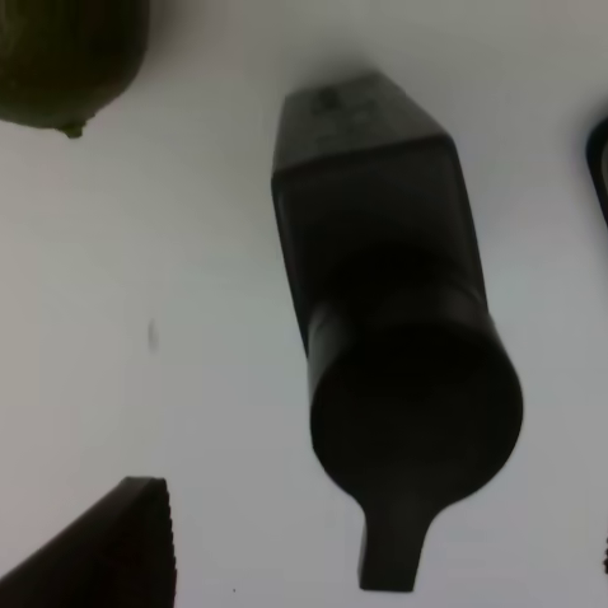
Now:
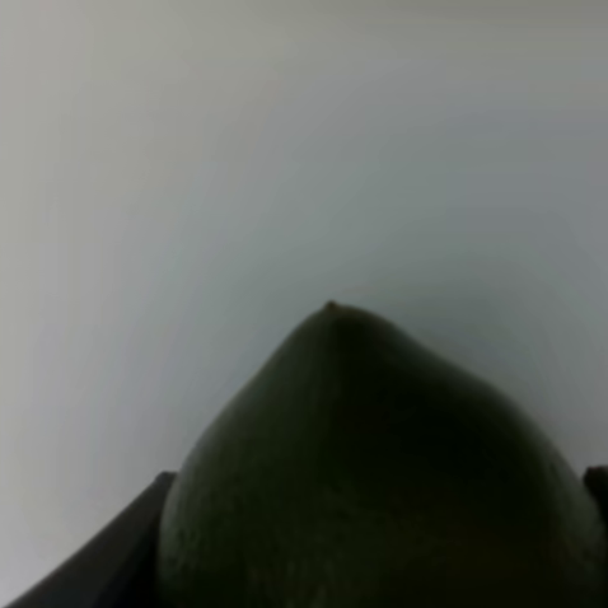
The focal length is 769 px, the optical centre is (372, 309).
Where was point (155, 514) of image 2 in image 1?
on the gripper
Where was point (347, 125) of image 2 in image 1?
out of view
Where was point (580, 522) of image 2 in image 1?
on the gripper
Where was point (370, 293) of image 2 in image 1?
out of view
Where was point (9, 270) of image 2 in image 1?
out of view
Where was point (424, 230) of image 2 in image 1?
out of view
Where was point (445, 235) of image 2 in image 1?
out of view
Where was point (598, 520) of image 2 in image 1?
on the gripper
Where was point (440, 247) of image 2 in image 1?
out of view
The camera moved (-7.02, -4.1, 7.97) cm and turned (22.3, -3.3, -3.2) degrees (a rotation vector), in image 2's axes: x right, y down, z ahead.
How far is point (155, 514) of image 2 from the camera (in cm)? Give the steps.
In image 1: it moves with the camera, so can't triangulate
Depth ≈ 9.3 cm
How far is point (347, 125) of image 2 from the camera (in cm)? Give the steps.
In image 1: out of view, so can't triangulate
Depth ≈ 15.4 cm
